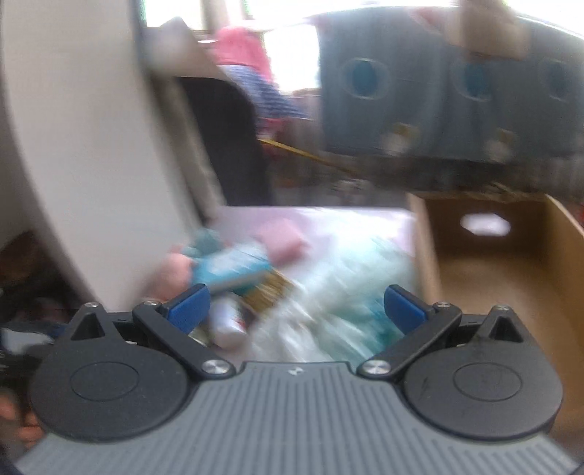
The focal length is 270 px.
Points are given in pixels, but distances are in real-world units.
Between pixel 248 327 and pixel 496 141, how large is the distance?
140.4 cm

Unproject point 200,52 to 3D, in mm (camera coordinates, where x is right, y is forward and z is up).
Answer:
(-213, 478, 389)

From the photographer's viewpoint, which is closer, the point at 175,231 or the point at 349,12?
the point at 175,231

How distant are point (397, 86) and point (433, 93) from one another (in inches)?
7.11

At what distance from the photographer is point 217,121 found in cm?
73.7

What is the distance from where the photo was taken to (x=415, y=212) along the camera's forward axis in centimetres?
37.3

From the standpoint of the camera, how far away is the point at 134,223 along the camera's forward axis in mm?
473

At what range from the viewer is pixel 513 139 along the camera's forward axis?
100.0cm

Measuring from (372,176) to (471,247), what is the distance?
4.033 feet

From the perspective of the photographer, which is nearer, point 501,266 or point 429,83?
point 501,266

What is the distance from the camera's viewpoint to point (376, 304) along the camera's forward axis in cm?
27.2

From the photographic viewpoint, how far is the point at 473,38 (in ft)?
1.786

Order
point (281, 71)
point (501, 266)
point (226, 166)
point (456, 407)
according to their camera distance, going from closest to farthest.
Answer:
point (456, 407) → point (501, 266) → point (226, 166) → point (281, 71)

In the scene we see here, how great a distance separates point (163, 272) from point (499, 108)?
1.484 metres

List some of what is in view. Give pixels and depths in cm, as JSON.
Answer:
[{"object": "blurred bag", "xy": [329, 292], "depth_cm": 30.6}, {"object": "cardboard box", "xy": [493, 278], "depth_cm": 35.0}]

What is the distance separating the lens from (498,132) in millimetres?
1025

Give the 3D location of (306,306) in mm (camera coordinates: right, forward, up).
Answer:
(11, 312, -90)

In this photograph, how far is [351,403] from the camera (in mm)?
48
